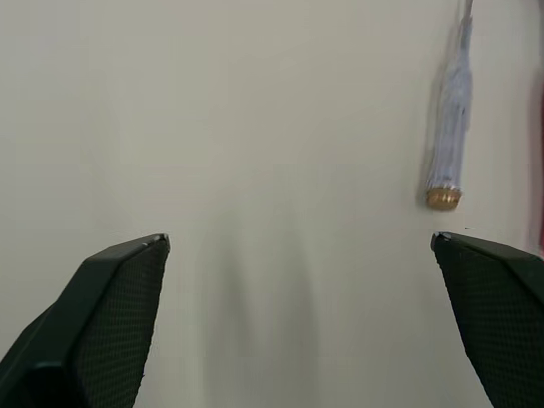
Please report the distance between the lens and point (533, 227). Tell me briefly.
Looks like 185 millimetres.

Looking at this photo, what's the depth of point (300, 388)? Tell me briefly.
Roughly 150 millimetres from the viewpoint.

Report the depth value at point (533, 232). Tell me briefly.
That's 185 millimetres.

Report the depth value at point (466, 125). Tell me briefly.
Around 191 millimetres.

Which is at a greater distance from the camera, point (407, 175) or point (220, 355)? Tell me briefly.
Farther: point (407, 175)

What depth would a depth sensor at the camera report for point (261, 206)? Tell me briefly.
About 179 millimetres.

